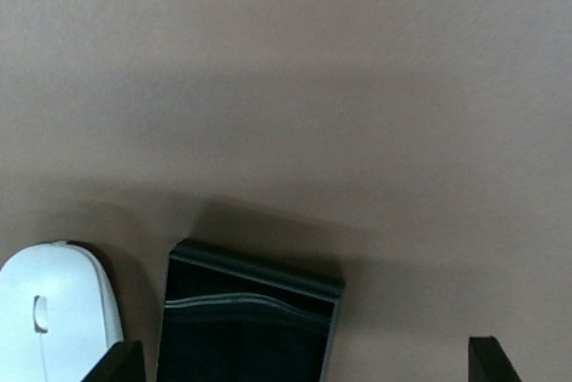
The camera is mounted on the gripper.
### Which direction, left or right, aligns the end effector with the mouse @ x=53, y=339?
Left, as far as I can tell.

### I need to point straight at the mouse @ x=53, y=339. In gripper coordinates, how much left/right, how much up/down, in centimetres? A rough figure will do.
In the end effector's frame, pointing the fingers straight at the mouse @ x=53, y=339 calls for a shift of 11 centimetres left and 3 centimetres down.

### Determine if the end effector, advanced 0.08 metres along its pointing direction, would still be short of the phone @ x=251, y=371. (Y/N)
N.

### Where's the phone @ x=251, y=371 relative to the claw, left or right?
My answer: left.

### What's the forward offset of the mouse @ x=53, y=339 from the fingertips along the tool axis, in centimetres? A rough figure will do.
About 6 centimetres, forward only.

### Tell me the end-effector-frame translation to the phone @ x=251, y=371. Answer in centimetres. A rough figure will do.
It's 3 centimetres left, 4 centimetres down and 5 centimetres forward.

